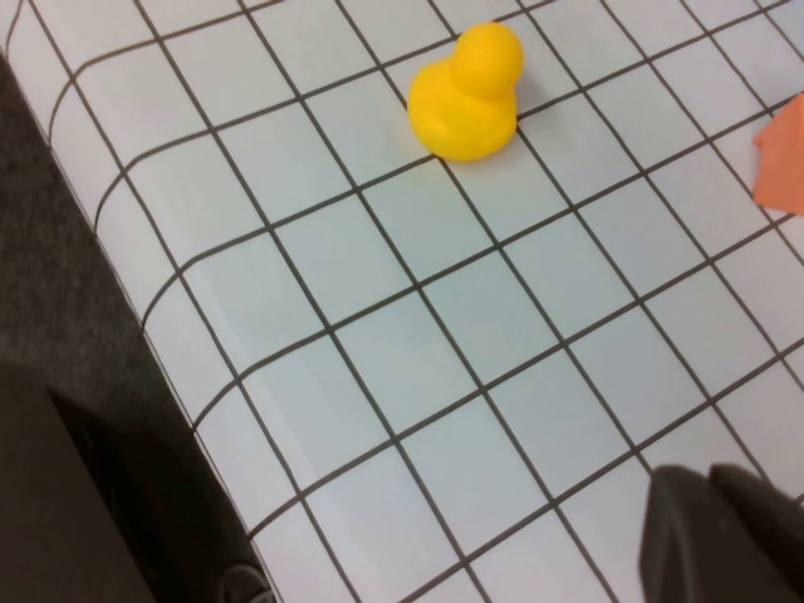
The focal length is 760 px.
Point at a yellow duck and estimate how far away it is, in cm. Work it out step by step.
Pixel: (467, 96)
Edge pixels: (456, 161), (470, 29)
Span in the image = sqrt((470 - 456)^2 + (161 - 29)^2) = 133 px
Real span ≈ 5.1 cm
Distance from the camera = focal length * real span / span in the image = 760 * 5.1 / 133 = 29.1 cm
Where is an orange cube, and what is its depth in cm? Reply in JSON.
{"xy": [782, 162], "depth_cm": 31.1}
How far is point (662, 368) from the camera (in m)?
0.29
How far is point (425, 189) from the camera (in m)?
0.31
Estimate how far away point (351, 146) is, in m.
0.32
